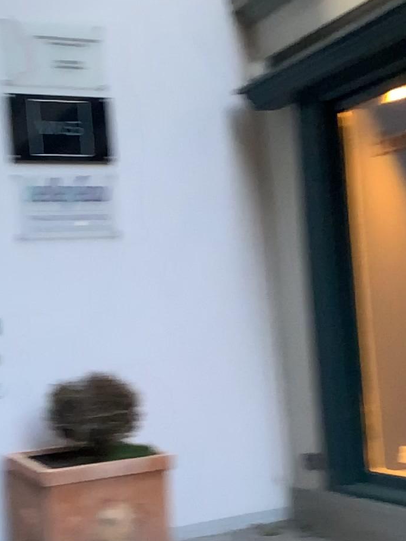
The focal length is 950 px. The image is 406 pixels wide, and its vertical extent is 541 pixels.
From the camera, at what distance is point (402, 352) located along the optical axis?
14.5 feet

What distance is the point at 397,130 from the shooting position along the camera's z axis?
4833 millimetres

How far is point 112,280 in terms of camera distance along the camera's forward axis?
4538mm

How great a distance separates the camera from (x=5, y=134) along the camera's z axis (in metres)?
4.37

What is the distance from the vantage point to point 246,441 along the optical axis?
4.69 m

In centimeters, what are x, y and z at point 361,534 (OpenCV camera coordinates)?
(71, 117, 416)

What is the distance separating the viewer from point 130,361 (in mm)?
4522

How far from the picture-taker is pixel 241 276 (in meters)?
4.75

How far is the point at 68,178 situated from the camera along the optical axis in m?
4.54

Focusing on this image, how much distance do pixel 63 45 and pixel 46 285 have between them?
3.68ft

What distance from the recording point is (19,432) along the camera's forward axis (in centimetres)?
429

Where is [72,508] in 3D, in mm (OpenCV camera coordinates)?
(-527, 961, 3776)

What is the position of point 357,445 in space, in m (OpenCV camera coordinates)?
(0.75, 0.85, 4.55)
